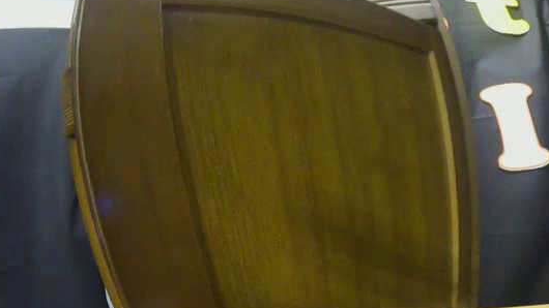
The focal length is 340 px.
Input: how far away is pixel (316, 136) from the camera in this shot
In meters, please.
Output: 0.187 m
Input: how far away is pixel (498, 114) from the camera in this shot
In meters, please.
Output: 0.854 m
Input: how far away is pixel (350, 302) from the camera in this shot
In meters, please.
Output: 0.185 m
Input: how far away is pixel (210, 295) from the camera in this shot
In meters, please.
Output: 0.133 m
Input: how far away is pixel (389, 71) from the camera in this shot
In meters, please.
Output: 0.236 m
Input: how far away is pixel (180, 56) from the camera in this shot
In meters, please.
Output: 0.145 m
